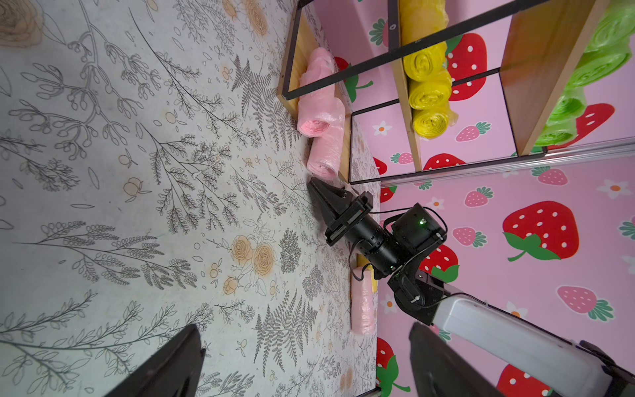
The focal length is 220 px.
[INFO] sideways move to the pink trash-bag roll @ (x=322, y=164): 2.3cm to the right
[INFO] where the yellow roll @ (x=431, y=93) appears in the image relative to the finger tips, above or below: Above
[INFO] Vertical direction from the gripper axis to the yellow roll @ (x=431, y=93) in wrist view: Up
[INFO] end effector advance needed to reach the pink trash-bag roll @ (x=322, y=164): 31.4cm
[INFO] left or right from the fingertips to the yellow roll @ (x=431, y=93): Right
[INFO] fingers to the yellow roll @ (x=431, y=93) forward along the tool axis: 27.4cm
